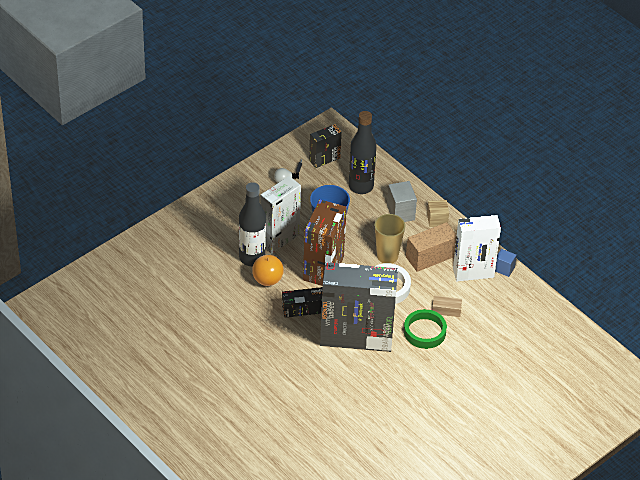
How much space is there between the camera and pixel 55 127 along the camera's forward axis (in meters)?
6.415

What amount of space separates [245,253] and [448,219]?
1.593 ft

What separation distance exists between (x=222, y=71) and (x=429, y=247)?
1981 millimetres

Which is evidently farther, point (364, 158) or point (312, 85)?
point (312, 85)

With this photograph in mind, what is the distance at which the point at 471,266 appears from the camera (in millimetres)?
4770

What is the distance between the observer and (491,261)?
4768 millimetres

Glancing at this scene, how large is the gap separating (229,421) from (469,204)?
190.6cm

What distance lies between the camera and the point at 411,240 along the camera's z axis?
4.789m

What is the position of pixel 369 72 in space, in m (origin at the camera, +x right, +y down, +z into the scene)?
(0.155, -0.524, 6.614)

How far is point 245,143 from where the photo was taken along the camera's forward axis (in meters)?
6.392

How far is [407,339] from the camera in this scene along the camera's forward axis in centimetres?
467.9

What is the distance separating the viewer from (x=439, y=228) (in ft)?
15.799

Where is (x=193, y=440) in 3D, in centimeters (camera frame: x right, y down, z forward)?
(-26.8, 42.5, 448.4)

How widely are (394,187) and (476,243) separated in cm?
28.3

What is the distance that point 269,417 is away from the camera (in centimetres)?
453.0

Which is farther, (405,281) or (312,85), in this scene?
(312,85)

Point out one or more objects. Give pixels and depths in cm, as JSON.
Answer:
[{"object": "box", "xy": [325, 146], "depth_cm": 499.0}]
